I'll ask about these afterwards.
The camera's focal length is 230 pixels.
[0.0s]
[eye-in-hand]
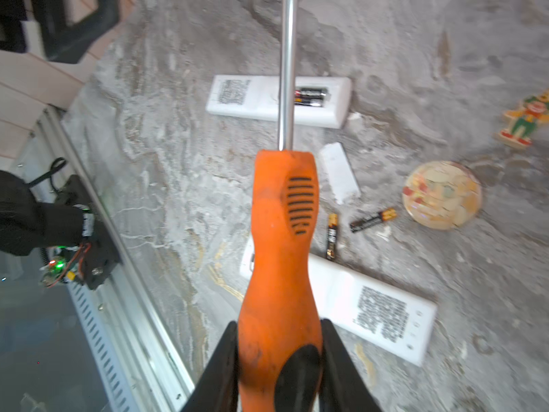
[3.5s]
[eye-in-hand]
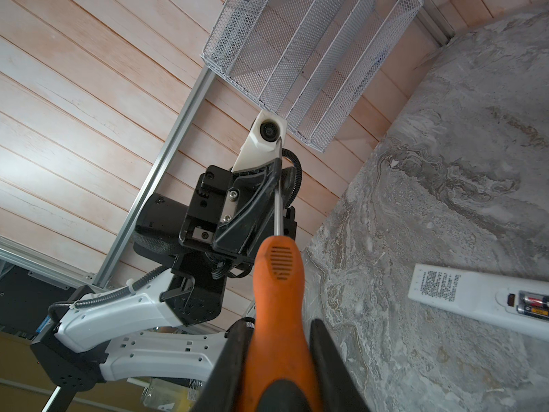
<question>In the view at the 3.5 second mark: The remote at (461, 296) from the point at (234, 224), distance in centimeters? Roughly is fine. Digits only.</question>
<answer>28</answer>
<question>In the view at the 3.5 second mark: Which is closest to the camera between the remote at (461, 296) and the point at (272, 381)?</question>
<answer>point at (272, 381)</answer>
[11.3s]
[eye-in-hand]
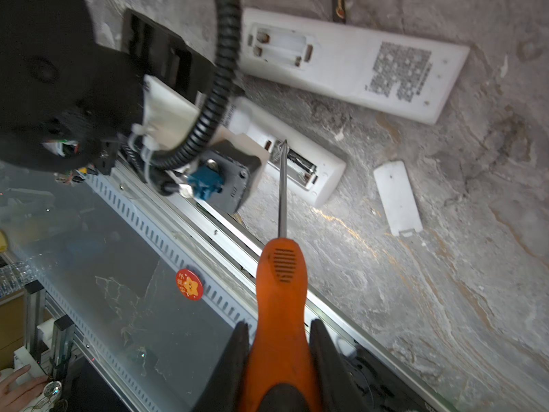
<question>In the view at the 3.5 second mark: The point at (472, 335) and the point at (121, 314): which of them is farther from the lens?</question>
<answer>point at (121, 314)</answer>
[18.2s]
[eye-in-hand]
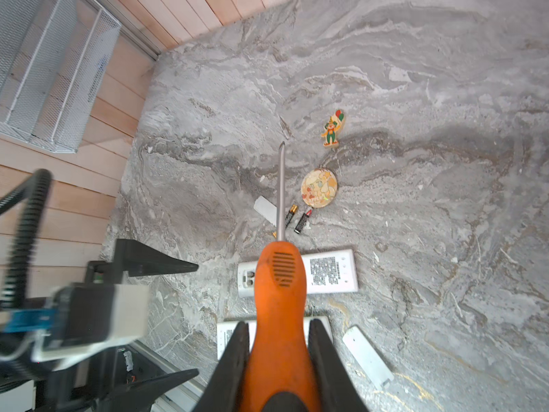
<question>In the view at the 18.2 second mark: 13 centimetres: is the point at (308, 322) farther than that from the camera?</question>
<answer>Yes.</answer>
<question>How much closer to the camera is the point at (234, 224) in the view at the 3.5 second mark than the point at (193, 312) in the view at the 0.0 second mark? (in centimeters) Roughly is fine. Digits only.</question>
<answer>13</answer>
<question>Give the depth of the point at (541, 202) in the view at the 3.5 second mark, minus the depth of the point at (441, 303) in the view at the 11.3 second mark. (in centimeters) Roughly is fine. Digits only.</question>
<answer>4</answer>
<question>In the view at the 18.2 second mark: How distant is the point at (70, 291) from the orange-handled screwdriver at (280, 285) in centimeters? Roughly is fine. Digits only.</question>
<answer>12</answer>
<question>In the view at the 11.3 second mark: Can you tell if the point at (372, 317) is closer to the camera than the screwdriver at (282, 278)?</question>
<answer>No.</answer>
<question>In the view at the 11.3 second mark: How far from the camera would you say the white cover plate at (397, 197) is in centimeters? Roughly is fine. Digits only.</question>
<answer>20</answer>
